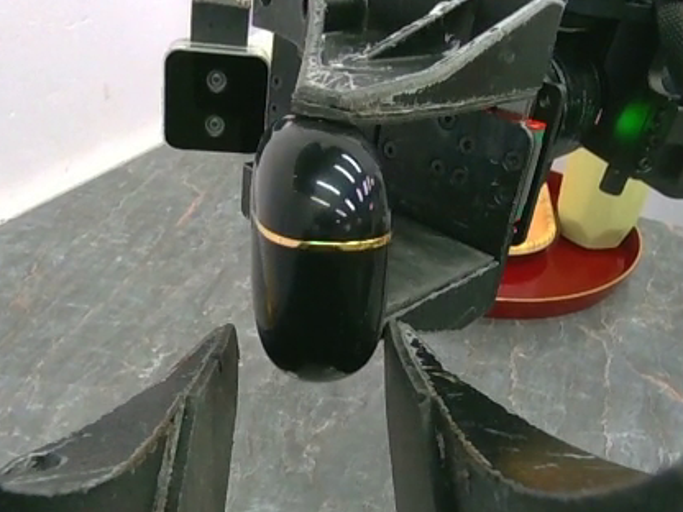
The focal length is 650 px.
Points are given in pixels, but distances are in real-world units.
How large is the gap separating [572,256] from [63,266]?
508 mm

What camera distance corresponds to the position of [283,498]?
41.0 centimetres

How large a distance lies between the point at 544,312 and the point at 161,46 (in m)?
0.622

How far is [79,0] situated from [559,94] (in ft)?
2.350

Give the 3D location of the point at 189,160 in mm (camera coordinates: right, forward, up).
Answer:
(-201, 844, 127)

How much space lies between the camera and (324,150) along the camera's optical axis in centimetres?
10.6

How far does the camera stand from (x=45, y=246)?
2.148 feet

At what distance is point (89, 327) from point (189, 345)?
0.093 metres

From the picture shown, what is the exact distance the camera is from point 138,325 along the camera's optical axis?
1.811ft

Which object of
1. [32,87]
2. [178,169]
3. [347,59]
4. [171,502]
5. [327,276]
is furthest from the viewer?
[178,169]

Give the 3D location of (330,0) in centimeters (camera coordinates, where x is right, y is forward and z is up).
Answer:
(-0.3, 17.8, 7.1)

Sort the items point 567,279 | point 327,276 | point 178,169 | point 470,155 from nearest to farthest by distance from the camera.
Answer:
1. point 327,276
2. point 470,155
3. point 567,279
4. point 178,169

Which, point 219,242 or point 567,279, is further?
point 219,242

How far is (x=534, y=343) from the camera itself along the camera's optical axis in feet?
1.795

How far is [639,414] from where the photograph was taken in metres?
0.482

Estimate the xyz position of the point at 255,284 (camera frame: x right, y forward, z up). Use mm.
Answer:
(-15, 111, -5)

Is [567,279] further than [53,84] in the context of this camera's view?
No

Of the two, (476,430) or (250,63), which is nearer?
(476,430)

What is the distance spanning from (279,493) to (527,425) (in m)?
0.352

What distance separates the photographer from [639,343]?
55.1 centimetres

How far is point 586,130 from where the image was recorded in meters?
0.272

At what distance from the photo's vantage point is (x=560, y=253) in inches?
26.03
